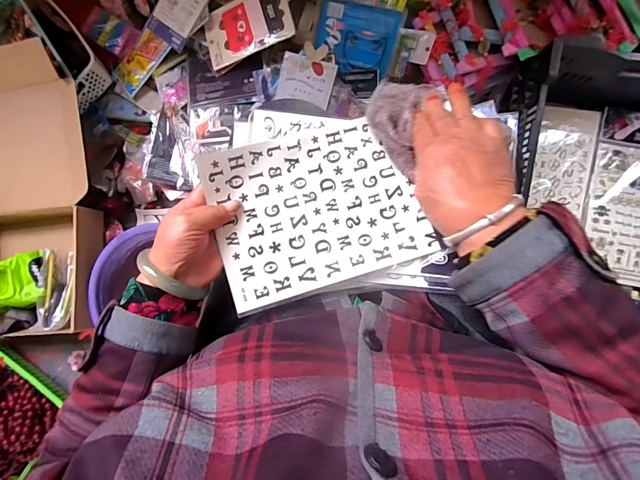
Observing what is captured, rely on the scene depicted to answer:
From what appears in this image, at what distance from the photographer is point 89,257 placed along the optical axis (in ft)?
2.430

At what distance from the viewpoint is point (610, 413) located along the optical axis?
228 millimetres

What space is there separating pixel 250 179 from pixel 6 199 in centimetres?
77.2

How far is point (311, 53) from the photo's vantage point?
697 mm

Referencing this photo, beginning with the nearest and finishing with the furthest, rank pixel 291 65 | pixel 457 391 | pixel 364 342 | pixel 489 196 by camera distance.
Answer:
1. pixel 457 391
2. pixel 364 342
3. pixel 489 196
4. pixel 291 65

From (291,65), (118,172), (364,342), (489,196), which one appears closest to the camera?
(364,342)

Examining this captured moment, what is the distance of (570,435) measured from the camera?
0.219m

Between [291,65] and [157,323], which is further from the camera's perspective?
[291,65]

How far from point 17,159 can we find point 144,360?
0.747m

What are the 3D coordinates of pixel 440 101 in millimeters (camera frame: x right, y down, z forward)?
(119, -141, 385)

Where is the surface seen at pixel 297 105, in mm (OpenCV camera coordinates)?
(-28, -153, 413)

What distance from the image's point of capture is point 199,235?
32.3 cm

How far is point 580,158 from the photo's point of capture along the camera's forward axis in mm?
794

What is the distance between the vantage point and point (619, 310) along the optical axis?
0.276 metres

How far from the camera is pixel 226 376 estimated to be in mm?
235

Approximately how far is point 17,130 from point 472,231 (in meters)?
0.930

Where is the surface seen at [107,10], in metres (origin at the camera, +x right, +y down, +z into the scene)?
(-0.508, -0.548, 0.815)

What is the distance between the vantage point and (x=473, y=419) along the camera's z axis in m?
0.214

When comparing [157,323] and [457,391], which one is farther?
[157,323]

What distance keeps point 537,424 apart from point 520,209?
15.9cm

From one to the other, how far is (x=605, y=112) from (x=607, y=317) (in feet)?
2.327

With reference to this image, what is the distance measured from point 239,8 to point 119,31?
0.309 metres

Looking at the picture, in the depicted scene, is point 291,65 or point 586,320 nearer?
point 586,320
